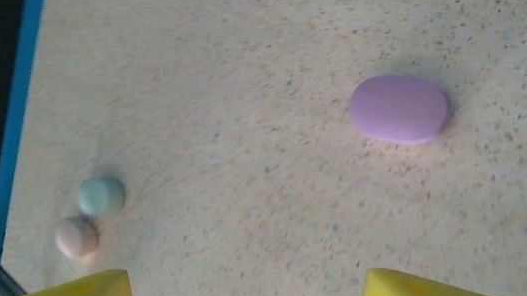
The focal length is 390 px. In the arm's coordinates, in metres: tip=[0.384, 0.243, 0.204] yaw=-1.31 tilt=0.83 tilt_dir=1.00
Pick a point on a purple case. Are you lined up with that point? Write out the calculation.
Purple case: at (399, 109)
Where the gripper would land if it went straight down: (427, 225)
Offset right in the image ~ -0.006 m
Offset up in the image ~ 0.072 m
Image right, in the arm's axes = (cos(yaw), sin(yaw)) = (cos(-1.31), sin(-1.31)) = (0.258, -0.966)
Image up, in the arm's axes = (-sin(yaw), cos(yaw)) = (0.966, 0.258)
Move = offset right * image right + offset up * image up = -0.006 * (0.258, -0.966) + 0.072 * (0.966, 0.258) = (0.068, 0.024) m
Goal = tip + move = (0.384, 0.243) + (0.068, 0.024) = (0.452, 0.267) m
Distance to move = sqrt(0.068**2 + 0.024**2) = 0.072 m
Lined up (within 0.02 m)? 0.072 >= 0.02, so no
